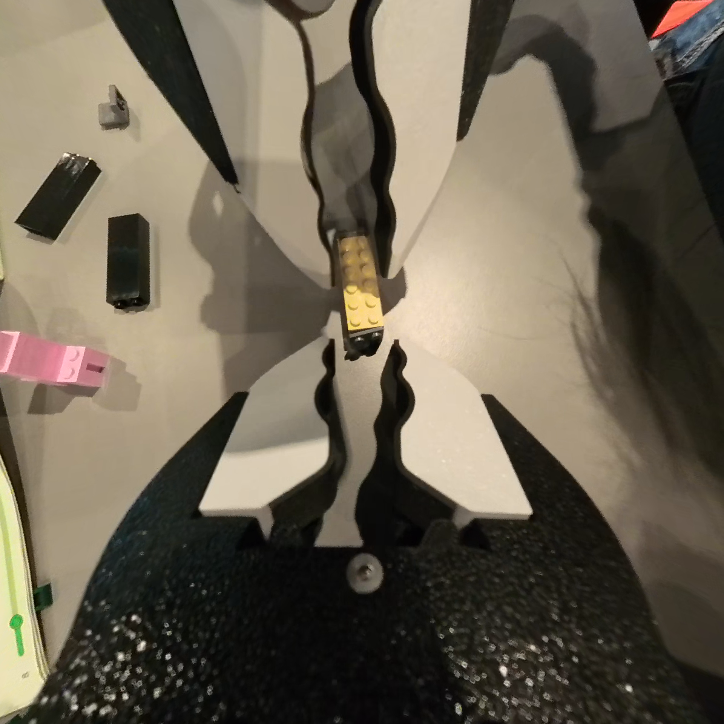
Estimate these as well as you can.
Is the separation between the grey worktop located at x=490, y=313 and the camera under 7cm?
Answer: Nope
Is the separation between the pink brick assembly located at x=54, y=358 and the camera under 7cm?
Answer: Nope
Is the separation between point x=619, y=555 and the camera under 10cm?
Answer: Yep
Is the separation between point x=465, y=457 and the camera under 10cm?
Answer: Yep
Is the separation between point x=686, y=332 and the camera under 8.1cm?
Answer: Nope
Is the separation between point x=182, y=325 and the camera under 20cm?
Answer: Yep
